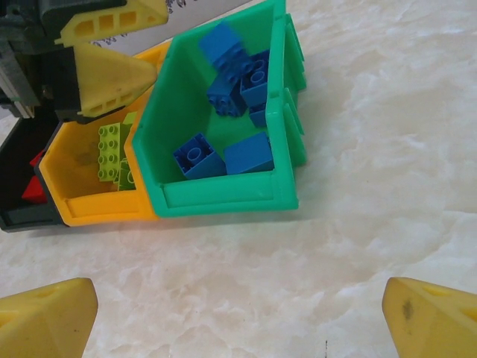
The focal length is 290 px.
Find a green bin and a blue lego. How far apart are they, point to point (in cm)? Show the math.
Green bin: at (179, 112), depth ≈ 27.6 cm
Blue lego: at (199, 162), depth ≈ 24.3 cm
Offset in the image plane ≈ 5.4 cm
Depth offset = 27.6 - 24.3 = 3.3 cm
Total distance = sqrt(offset in the image plane^2 + depth offset^2) = sqrt(5.4^2 + 3.3^2) = 6.3 cm
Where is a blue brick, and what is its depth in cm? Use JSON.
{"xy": [254, 83], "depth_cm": 26.1}
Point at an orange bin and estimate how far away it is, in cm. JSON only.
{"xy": [85, 201], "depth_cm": 28.0}
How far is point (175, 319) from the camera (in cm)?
22.6
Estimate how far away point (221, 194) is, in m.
0.219
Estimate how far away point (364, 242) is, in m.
0.195
